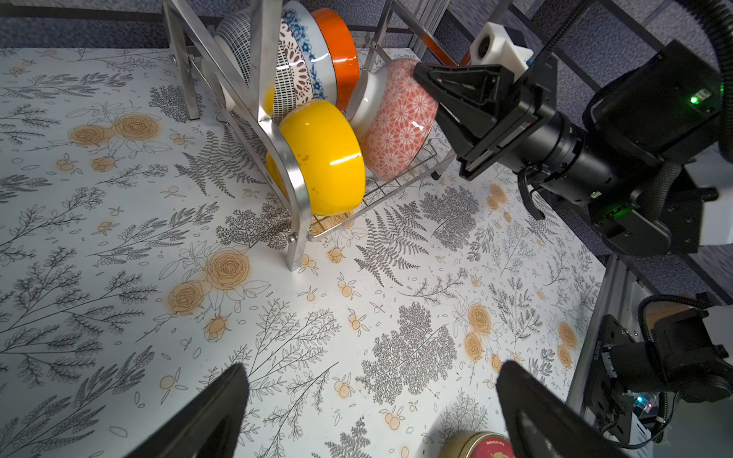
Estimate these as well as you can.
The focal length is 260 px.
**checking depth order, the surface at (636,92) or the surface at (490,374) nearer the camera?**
the surface at (636,92)

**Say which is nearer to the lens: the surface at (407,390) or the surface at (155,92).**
the surface at (407,390)

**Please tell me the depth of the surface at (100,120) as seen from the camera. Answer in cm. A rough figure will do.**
28 cm

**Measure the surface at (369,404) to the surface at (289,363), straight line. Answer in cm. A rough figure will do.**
9 cm

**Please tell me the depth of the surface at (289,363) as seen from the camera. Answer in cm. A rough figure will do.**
25 cm

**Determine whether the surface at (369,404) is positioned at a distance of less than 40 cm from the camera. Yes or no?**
yes

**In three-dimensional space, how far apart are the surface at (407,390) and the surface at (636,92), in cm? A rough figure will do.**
32 cm

